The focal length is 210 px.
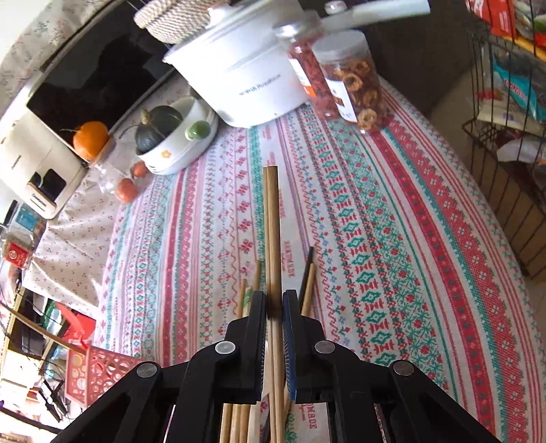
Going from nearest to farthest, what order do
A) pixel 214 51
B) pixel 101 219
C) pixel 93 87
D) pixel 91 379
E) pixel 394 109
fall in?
pixel 91 379 < pixel 214 51 < pixel 394 109 < pixel 93 87 < pixel 101 219

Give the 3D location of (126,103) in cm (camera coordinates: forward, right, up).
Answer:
(49.0, -36.5, 31.1)

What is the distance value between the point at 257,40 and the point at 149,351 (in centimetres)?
43.0

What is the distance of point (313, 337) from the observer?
8.6 cm

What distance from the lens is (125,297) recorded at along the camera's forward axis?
355 millimetres

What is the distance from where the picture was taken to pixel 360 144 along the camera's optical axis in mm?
283

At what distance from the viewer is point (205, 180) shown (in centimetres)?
39.1

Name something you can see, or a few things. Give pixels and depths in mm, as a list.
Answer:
- wooden chopstick [272, 232]: 116 mm
- striped tablecloth [392, 239]: 212 mm

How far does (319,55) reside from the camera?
21.1 centimetres

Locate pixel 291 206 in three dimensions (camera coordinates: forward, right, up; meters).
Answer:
(0.287, 0.020, 0.026)

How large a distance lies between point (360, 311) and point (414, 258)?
0.215 ft

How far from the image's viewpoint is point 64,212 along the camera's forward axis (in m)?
0.555

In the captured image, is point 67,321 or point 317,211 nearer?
point 317,211

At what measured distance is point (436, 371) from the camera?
0.138 metres

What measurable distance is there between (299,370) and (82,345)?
10.64 inches

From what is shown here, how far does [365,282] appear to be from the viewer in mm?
206

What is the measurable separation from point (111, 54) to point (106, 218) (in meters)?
0.478

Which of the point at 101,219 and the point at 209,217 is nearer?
the point at 209,217
